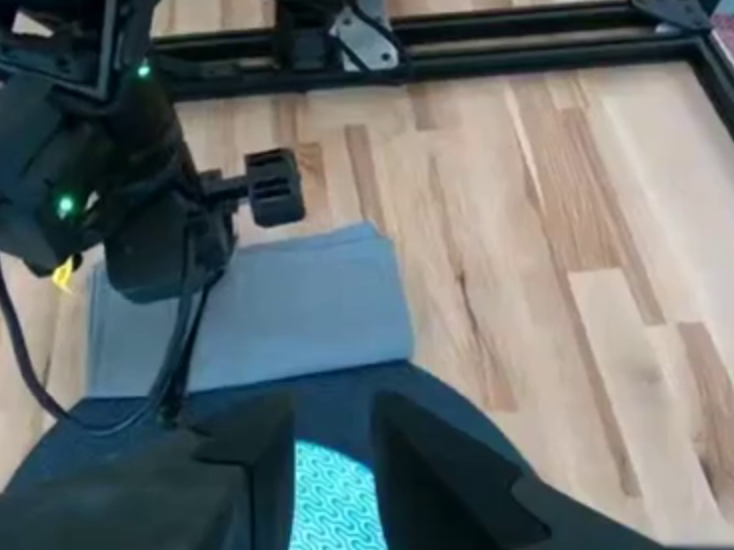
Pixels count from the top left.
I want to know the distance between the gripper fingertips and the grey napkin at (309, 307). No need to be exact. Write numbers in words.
thirty-eight centimetres
